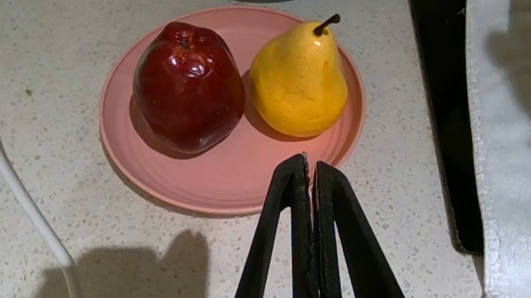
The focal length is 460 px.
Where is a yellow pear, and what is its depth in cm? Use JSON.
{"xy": [298, 83], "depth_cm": 28.7}
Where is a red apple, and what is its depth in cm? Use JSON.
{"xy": [187, 81], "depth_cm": 26.7}
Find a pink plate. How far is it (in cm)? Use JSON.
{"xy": [214, 182], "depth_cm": 31.5}
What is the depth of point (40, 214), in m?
0.305
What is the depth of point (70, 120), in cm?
34.4
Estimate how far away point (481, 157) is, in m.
0.331
